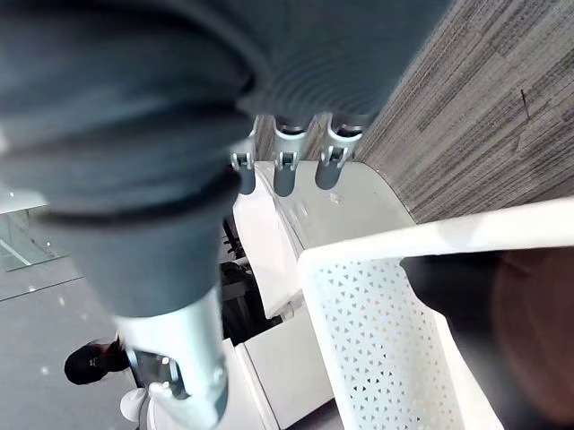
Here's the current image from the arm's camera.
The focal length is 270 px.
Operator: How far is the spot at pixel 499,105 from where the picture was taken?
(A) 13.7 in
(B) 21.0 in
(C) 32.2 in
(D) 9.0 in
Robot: (B)
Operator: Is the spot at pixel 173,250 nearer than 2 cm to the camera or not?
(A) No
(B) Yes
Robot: (A)
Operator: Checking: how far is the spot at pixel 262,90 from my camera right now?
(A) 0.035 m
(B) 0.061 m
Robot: (B)
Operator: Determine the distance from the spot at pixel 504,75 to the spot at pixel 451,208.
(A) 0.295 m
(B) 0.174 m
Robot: (A)
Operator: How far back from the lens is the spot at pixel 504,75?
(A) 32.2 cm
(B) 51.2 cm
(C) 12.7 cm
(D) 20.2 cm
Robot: (B)
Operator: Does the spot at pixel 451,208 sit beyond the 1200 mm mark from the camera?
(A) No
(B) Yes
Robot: (A)
